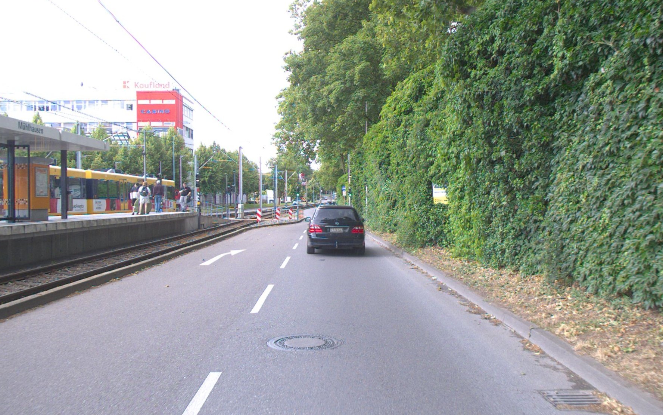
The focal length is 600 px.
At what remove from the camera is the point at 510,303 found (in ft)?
28.1

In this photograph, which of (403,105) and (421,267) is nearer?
(421,267)

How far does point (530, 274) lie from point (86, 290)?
7.62 metres

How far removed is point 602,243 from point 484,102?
4448 mm

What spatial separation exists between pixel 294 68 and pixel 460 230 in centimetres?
2259

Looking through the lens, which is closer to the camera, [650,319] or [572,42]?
[650,319]

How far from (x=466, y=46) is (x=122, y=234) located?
17.5 meters

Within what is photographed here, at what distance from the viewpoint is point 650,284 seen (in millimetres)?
6582

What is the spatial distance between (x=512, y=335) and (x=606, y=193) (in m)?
2.16

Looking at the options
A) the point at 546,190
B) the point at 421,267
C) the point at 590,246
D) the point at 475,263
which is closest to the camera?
the point at 590,246

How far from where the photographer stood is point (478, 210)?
1256 centimetres

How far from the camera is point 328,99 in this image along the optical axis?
108ft

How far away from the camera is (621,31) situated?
7254 millimetres

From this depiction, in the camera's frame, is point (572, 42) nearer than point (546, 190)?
Yes

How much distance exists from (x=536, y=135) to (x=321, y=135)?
36.2m

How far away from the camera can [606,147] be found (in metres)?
7.63

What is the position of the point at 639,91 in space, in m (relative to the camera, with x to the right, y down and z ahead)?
(3.63, -1.31, 7.02)

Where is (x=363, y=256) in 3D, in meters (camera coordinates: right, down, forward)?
(0.96, 1.40, 18.09)

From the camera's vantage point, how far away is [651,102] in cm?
681

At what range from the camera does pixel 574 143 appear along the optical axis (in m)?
8.55

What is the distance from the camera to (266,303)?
31.4ft

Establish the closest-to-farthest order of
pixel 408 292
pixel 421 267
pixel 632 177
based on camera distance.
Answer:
pixel 632 177 < pixel 408 292 < pixel 421 267

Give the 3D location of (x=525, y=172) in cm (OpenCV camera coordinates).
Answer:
(348, -59, 1076)
